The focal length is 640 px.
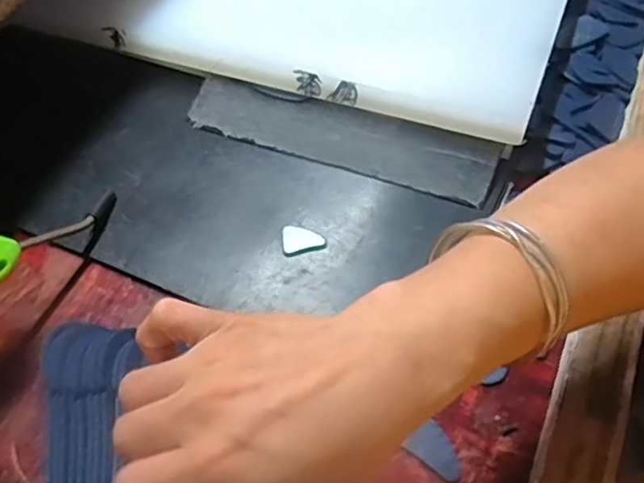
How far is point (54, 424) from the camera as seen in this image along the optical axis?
270 millimetres

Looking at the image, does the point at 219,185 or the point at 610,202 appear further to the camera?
the point at 219,185

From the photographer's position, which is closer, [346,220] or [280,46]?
[346,220]

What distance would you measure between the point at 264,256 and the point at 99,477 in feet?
0.655

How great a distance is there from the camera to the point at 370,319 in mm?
237

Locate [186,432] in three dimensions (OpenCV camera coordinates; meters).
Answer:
(-0.048, 0.068, 0.225)

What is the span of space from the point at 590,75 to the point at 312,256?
27.8cm

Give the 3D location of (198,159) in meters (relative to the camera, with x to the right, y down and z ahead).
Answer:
(-0.095, -0.063, 0.485)

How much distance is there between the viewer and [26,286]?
431 mm

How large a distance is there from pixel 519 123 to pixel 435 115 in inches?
2.30

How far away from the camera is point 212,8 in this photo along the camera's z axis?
2.213ft

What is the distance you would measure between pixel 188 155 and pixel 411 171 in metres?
0.170

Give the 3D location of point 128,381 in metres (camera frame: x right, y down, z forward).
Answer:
(-0.077, 0.055, 0.251)

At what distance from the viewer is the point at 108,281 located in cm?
42.8

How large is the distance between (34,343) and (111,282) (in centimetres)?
6.1

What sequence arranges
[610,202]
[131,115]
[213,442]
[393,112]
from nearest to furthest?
[213,442] → [610,202] → [393,112] → [131,115]

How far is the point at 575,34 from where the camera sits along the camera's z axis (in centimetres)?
54.5

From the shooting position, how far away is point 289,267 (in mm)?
425

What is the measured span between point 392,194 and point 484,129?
0.079 m

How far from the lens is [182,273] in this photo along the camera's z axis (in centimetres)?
42.0

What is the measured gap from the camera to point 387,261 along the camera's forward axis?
42.4 cm

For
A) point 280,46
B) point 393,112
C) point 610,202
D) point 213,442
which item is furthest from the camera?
point 280,46

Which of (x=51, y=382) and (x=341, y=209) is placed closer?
(x=51, y=382)
